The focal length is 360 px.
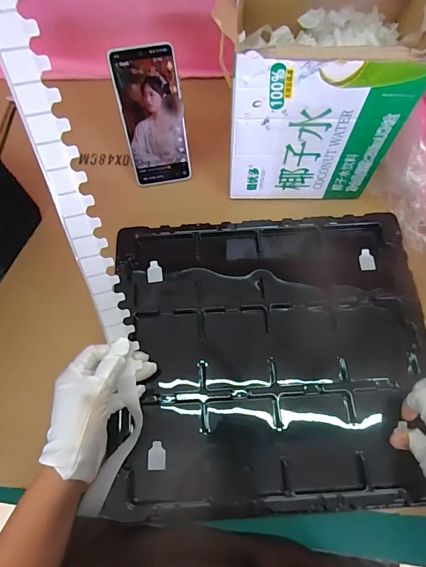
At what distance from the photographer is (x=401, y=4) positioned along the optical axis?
0.39m

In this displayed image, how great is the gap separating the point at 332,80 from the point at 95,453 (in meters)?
0.41

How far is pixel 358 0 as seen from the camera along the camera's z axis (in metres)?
0.39

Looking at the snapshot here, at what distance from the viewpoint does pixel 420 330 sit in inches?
16.72

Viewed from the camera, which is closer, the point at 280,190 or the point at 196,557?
the point at 196,557

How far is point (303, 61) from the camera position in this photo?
316mm

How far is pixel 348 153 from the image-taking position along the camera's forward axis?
41.9 centimetres

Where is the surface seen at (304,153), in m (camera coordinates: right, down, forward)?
(0.108, -0.153, 0.424)

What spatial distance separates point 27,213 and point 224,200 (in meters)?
0.26

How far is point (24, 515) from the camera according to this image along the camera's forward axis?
0.31 meters

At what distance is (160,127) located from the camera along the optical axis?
1.533ft

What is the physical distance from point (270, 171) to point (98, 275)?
9.83 inches

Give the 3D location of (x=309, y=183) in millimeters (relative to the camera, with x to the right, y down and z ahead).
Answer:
(126, -130, 468)

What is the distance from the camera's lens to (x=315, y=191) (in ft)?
1.58

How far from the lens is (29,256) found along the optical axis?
1.554 ft

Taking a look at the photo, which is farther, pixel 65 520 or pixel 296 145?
pixel 296 145

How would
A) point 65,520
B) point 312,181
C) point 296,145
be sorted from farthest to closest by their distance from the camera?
point 312,181, point 296,145, point 65,520

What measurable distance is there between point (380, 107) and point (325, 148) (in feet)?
0.23

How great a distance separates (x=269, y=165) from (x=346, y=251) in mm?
150

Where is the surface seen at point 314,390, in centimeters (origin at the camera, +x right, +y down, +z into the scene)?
(11.6, 12.2, 41.1)

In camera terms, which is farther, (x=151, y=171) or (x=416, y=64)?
(x=151, y=171)

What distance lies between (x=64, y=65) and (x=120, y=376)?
1.459ft

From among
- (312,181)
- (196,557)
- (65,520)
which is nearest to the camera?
(196,557)
